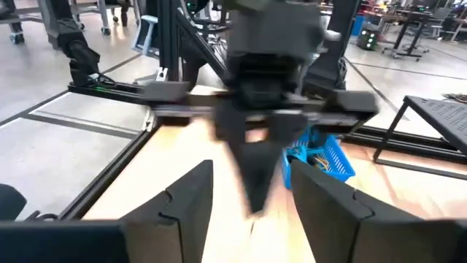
**Question:** Quick check: fingertips to the blue basket @ (341, 171), along the approach axis, how far? (in millimetres)
**Answer:** around 264 millimetres

**Question:** How far do I need to slide sideways to line up with the blue basket @ (341, 171)? (in millimetres)
**Answer:** 177 millimetres to the right

**Question:** Does the robot need to move its hand up or down, as its camera sees things, to point at the blue basket @ (341, 171)?
**Answer:** down

